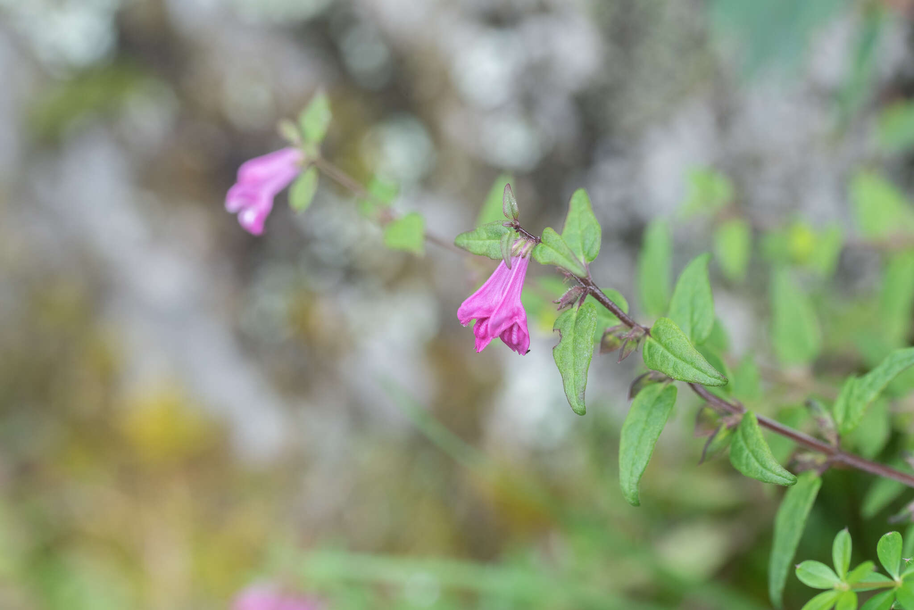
Give the depth of the pink tubular flower at 499,308 relative to the camera. Tell me briefly.
136 mm from the camera.
What's the straight distance from the pink tubular flower at 499,308 over to the green leaf at 642,435? Tell me briefly.
The distance is about 32 mm.
How far is point 654,281 away from point 730,415? Tell me briefly.
52 mm
How far is the green leaf at 642,435 from where the picture was taken? Tell me briefly.
The green leaf at 642,435 sits about 138 mm away.
Next: point 654,281 or point 730,415, which is closer to the camera? Tell me briefly.
Going with point 730,415.
